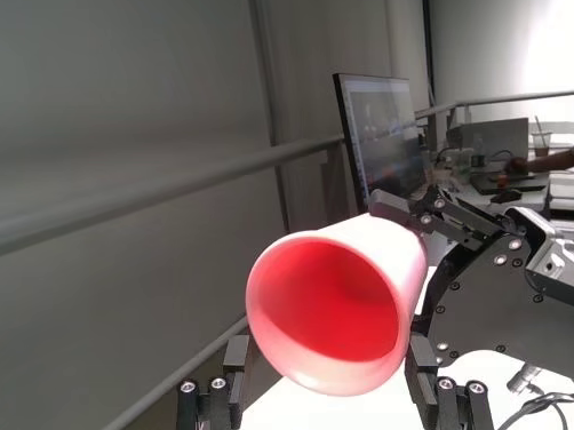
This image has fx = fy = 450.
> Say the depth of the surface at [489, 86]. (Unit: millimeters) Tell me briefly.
Approximately 3096 millimetres.
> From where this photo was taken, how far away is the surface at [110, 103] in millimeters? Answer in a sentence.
The camera is 954 millimetres from the surface at [110, 103].
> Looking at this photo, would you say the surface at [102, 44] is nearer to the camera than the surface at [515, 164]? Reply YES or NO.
YES
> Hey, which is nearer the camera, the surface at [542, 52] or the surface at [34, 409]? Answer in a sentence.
I'd say the surface at [34, 409].
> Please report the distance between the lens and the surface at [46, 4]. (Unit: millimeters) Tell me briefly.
Close to 840 millimetres.
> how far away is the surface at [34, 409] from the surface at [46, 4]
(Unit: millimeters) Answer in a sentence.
I get 730 millimetres.
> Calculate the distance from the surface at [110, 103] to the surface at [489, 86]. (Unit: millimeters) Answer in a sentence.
They're about 2872 millimetres apart.
